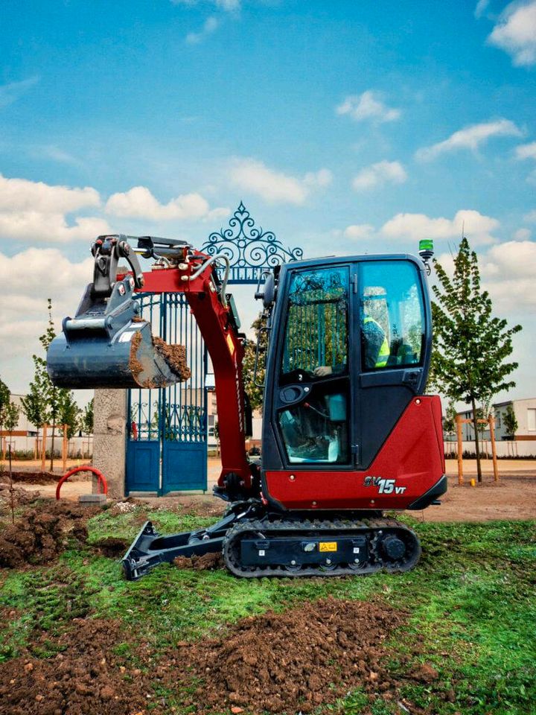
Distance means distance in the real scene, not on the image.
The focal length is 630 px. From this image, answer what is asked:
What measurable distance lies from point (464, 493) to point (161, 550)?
8334 mm

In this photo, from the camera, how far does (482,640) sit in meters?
4.22

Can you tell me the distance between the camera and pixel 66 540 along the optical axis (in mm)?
6840

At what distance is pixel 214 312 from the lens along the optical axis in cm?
630

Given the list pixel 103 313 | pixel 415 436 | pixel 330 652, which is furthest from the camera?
pixel 415 436

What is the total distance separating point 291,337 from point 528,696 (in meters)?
3.38

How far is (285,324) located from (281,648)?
2860mm

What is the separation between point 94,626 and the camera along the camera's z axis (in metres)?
4.43

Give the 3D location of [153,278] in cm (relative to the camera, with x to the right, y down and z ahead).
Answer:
(-110, -76, 602)

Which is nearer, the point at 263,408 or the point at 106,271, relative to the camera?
the point at 106,271

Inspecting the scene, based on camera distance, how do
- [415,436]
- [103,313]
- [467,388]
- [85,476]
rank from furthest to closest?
1. [85,476]
2. [467,388]
3. [415,436]
4. [103,313]

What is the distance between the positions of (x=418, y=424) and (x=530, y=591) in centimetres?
163

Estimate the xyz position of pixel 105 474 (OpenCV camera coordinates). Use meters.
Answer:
(-2.98, 2.14, 11.47)

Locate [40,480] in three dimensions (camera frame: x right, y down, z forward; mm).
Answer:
(-6335, 3411, 17422)

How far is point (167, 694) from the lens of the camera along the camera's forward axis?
11.8 feet

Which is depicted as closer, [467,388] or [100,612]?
[100,612]

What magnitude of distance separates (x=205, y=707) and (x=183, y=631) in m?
1.00

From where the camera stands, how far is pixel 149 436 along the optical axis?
11.8 metres

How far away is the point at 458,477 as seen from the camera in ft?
55.0

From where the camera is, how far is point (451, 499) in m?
11.4

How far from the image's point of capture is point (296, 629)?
13.8 feet

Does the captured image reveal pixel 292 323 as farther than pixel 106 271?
Yes

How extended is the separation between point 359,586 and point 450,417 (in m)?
37.8
